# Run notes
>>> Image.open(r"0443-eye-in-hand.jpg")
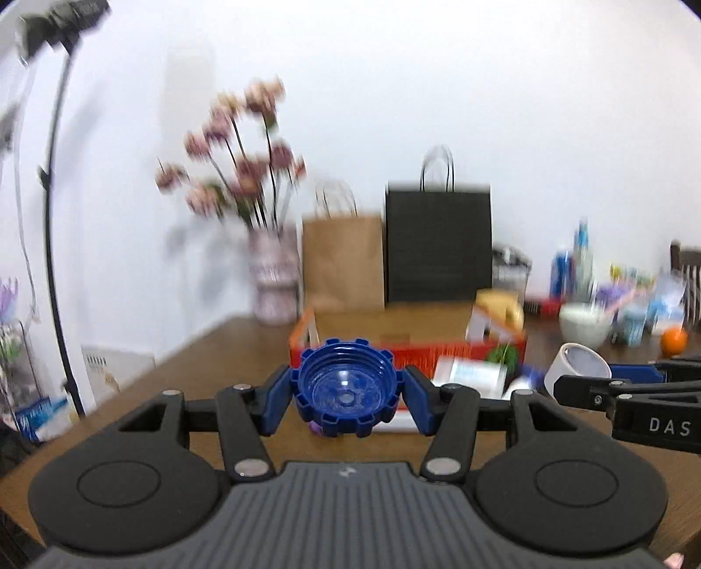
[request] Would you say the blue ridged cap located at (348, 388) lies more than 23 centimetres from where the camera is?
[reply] no
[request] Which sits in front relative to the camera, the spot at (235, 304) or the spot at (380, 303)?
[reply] the spot at (380, 303)
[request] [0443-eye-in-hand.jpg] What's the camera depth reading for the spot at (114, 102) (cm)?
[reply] ~81.6 centimetres
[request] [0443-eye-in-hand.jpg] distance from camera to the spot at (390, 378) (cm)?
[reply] ~13.9 centimetres
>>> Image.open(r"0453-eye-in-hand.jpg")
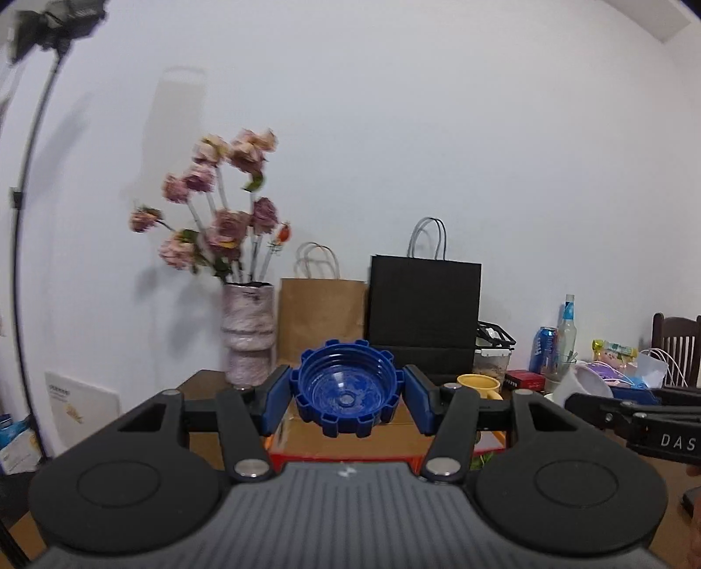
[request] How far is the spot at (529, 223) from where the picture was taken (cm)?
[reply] ~81.1 centimetres
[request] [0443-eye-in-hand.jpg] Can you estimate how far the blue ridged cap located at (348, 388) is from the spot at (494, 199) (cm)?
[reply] ~83.1 centimetres
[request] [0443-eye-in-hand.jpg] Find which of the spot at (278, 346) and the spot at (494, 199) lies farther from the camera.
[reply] the spot at (494, 199)
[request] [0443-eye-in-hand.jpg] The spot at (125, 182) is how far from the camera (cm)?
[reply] ~86.9 centimetres
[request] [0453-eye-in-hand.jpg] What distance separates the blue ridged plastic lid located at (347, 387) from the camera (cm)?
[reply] ~14.7 centimetres
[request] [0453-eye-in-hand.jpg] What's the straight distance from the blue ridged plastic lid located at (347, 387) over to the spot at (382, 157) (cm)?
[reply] ~76.0 centimetres
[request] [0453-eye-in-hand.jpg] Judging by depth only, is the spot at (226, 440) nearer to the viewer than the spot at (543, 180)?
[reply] yes
